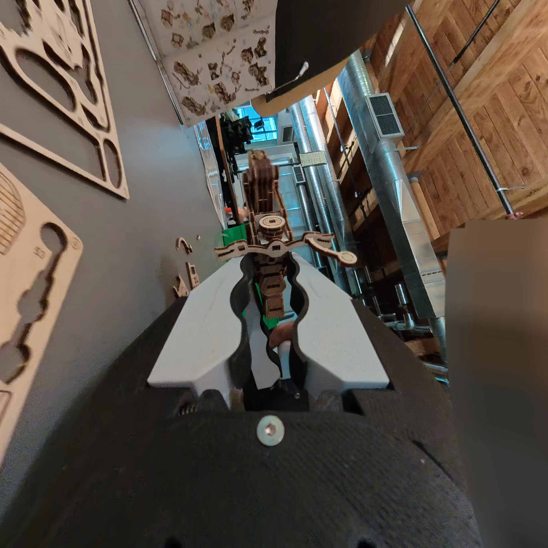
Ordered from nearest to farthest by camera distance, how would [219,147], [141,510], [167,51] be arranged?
[141,510]
[167,51]
[219,147]

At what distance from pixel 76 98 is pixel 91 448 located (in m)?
0.144

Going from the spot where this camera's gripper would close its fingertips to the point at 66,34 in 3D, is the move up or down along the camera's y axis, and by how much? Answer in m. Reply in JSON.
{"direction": "up", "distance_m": 0.099}

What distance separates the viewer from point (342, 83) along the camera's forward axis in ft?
11.487

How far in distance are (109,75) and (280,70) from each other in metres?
0.328

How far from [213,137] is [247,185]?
258.8 cm

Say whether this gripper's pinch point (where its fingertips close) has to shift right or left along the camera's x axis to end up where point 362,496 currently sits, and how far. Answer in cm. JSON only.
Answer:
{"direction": "right", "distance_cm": 1.6}

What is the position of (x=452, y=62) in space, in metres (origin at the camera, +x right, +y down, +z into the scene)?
(2.026, -2.404, 2.609)

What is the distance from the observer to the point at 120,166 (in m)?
0.138

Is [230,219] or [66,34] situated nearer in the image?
[66,34]

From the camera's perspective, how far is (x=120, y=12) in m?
0.190

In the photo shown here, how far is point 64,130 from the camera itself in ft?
0.330

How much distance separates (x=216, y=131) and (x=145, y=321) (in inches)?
103.69

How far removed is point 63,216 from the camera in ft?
0.301

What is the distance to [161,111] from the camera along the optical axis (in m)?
0.253

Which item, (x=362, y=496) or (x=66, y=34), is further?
(x=66, y=34)

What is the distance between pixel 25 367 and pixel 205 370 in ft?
0.168

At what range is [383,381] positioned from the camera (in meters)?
0.064

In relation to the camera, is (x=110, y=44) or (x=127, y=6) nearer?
(x=110, y=44)

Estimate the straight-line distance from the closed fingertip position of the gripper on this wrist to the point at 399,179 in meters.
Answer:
3.291

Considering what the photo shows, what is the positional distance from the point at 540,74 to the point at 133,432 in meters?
3.457

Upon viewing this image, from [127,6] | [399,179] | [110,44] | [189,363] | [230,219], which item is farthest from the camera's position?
[230,219]

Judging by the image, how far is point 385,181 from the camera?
291.8 cm

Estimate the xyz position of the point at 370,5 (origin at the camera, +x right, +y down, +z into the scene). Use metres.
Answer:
(0.168, -0.468, 0.400)

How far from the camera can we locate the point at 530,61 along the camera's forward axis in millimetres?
2006

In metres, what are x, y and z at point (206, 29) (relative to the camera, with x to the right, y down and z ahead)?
(-0.078, -0.281, 0.264)

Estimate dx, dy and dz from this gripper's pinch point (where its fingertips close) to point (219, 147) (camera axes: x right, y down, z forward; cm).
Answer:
(-55.0, -125.9, 217.2)
